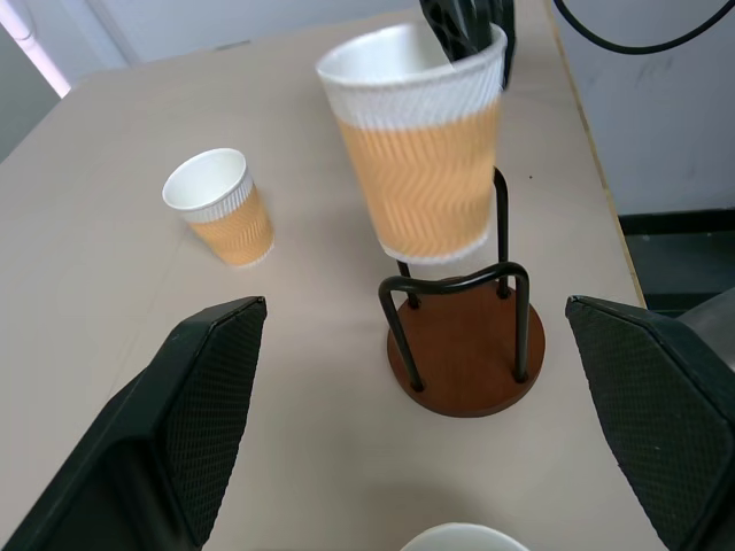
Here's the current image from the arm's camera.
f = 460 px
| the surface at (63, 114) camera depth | 30 inches |
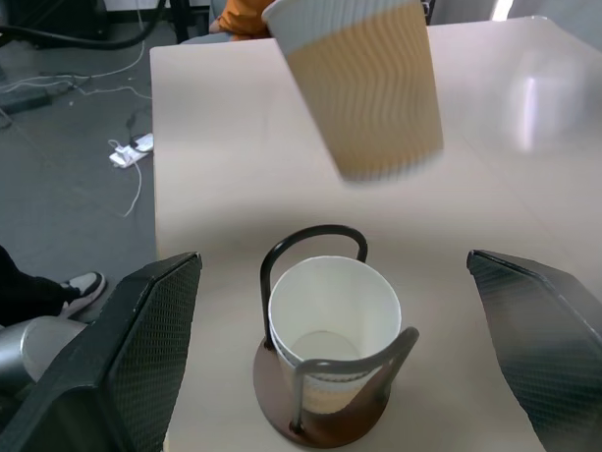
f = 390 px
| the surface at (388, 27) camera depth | 7 inches |
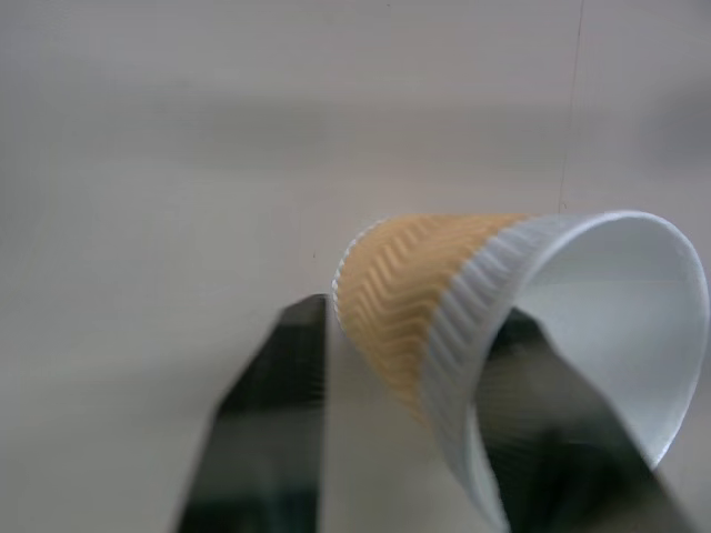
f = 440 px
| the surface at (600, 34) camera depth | 8 inches |
